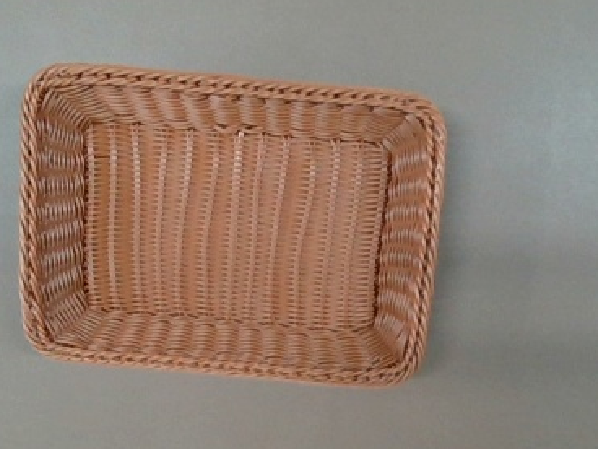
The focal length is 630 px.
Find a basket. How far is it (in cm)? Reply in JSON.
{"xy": [223, 225], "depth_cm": 57.4}
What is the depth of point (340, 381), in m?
0.539
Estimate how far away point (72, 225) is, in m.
0.563
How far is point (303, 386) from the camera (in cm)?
59.8
